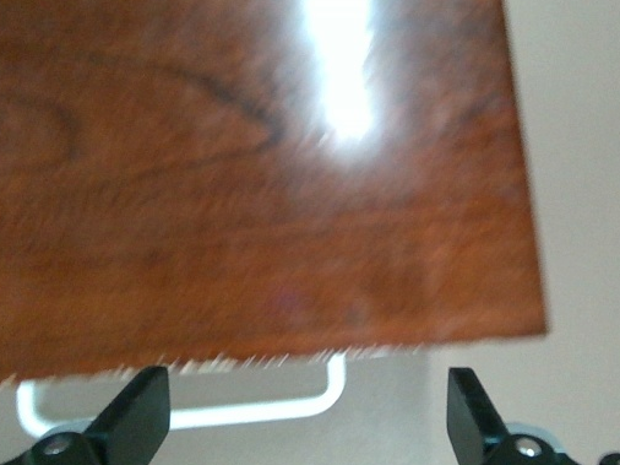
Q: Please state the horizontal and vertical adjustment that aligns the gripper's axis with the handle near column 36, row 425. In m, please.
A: 0.151 to the left, then 0.059 down
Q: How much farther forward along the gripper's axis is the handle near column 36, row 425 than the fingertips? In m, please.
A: 0.082
